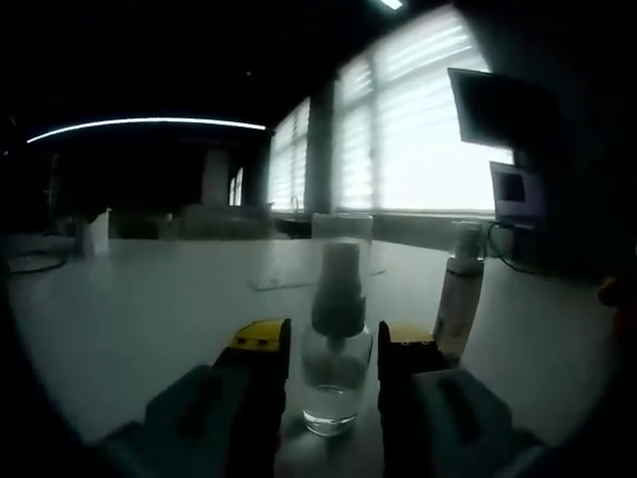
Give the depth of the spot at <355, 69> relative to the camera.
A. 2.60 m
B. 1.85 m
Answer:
B. 1.85 m
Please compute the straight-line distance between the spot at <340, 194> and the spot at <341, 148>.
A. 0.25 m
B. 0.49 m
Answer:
B. 0.49 m
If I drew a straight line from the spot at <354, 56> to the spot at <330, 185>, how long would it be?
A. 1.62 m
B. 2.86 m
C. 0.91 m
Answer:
A. 1.62 m
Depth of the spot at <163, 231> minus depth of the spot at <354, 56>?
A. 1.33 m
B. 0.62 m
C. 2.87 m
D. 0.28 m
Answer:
D. 0.28 m
